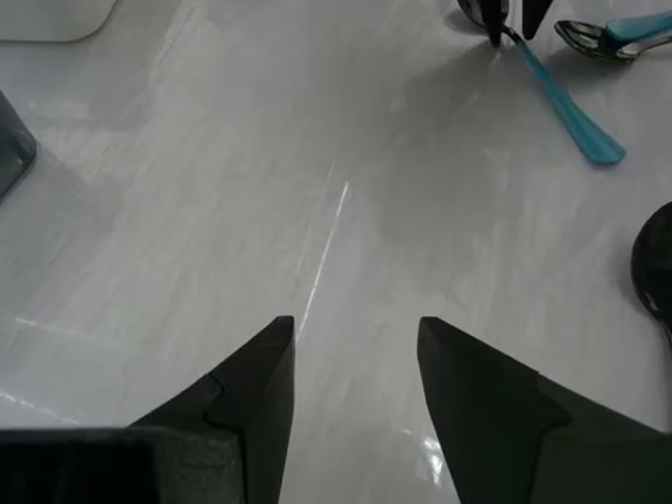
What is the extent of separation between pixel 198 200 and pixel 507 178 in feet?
0.54

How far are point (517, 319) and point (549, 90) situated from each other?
143 mm

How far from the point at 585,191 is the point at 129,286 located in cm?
23.4

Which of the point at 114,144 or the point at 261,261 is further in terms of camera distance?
the point at 114,144

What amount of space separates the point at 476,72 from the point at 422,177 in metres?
0.09

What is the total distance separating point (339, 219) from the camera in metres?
0.23

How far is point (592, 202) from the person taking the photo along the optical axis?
0.23 m

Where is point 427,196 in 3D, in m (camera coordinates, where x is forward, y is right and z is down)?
(0.236, 0.047, -0.028)

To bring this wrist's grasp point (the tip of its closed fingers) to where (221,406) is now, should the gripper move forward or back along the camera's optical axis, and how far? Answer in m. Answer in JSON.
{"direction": "back", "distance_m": 0.047}

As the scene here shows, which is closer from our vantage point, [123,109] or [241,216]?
[241,216]

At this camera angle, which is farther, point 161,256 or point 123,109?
point 123,109

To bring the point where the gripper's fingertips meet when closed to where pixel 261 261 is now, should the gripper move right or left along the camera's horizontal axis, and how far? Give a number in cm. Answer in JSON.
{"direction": "left", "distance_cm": 4.3}

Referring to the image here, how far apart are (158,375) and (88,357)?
3.6cm

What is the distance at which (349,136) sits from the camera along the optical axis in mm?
257

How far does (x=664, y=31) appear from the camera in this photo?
0.28 meters

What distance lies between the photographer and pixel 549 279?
0.697 ft

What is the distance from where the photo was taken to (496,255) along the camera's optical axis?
219mm

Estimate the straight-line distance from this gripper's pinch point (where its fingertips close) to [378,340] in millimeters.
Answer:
96

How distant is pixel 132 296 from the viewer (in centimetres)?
21.8

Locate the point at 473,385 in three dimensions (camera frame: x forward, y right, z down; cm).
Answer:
(7.7, 2.3, 2.2)

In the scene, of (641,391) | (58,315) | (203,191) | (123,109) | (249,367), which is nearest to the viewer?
(249,367)

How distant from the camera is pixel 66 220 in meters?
0.24

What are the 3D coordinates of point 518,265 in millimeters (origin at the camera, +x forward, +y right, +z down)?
(217, 86, 6)

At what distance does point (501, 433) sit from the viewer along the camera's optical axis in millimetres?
69

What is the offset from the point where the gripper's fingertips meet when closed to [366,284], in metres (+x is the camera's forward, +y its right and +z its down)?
(0.106, 0.008, -0.004)

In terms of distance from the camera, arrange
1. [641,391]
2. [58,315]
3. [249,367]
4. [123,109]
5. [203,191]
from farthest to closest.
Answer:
[123,109]
[203,191]
[58,315]
[641,391]
[249,367]

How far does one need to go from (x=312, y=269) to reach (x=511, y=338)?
0.311 feet
